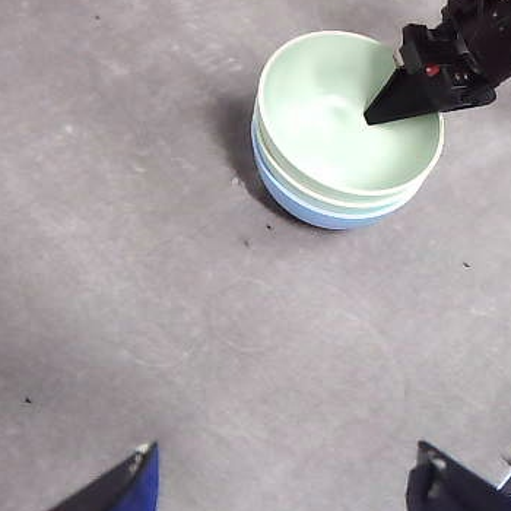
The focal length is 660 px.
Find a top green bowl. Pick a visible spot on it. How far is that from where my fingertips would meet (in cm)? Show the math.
Where the fingertips would meet: pixel (292, 491), depth ≈ 12.3 cm
Top green bowl: pixel (320, 83), depth ≈ 52.3 cm
Ahead = object depth - fingertip depth = 52.3 - 12.3 = 40.0 cm
Right of the fingertips ≈ 2.5 cm
Down from the fingertips ≈ -22.6 cm
Straight-line distance = √(ahead² + right² + down²) = √(40.0² + 2.5² + (-22.6)²) = 46.0 cm
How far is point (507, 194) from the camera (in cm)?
59.0
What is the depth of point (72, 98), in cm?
52.7
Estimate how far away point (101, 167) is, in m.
0.506
